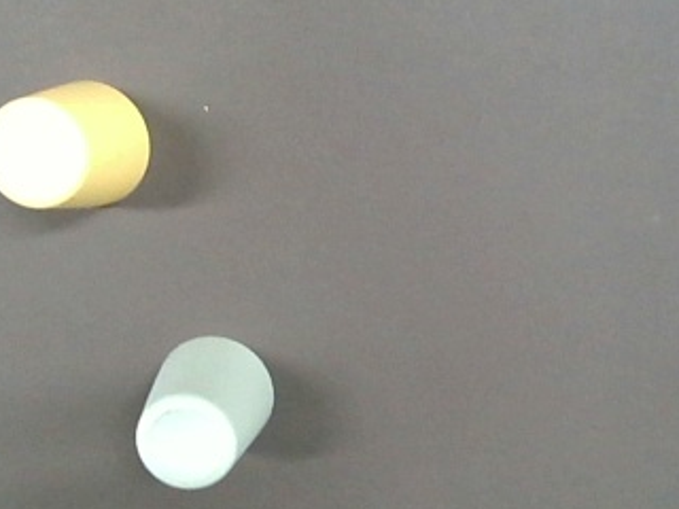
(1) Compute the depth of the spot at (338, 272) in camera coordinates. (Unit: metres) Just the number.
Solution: 0.512
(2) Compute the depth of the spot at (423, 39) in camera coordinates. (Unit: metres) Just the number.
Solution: 0.483
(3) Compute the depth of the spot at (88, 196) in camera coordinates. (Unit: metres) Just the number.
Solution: 0.447
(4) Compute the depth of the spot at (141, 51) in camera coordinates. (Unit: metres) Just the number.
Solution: 0.490
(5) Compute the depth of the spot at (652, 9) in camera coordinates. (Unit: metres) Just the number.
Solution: 0.476
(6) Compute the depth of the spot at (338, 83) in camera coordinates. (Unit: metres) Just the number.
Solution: 0.490
